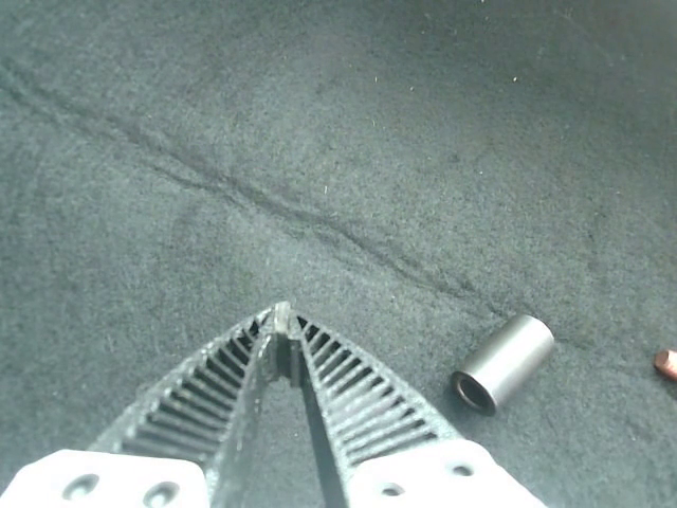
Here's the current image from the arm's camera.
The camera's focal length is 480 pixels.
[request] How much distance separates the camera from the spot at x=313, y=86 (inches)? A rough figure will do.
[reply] That's 11 inches.
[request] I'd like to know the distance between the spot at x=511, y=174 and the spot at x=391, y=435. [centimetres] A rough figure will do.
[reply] Straight line: 22 centimetres.
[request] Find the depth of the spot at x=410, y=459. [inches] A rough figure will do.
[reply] It's roughly 3 inches from the lens.
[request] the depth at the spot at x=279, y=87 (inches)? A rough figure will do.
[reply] Somewhere near 10 inches.
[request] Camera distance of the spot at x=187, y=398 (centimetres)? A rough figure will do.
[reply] Looks like 9 centimetres.
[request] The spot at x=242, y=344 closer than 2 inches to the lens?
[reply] nope
